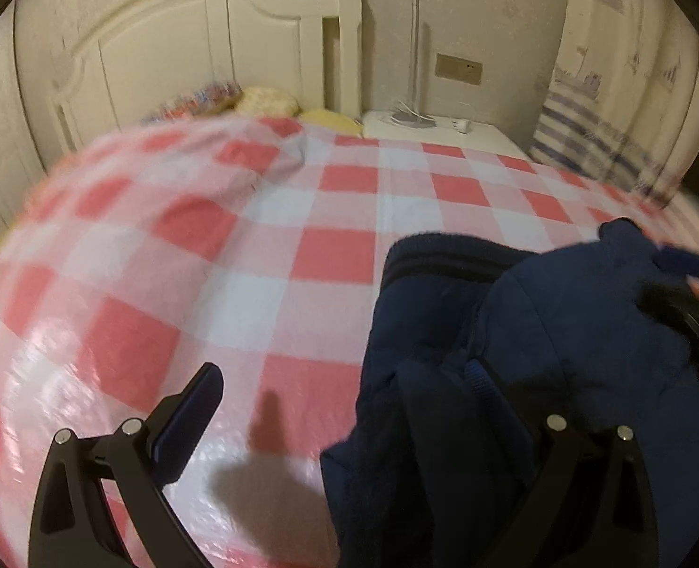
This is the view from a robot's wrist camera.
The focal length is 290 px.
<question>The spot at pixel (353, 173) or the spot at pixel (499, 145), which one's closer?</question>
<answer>The spot at pixel (353, 173)</answer>
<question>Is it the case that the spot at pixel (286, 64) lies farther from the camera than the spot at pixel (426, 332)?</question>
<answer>Yes</answer>
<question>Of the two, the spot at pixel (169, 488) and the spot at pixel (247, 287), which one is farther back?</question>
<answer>The spot at pixel (247, 287)</answer>
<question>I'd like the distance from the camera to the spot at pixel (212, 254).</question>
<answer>Approximately 19.3 cm</answer>
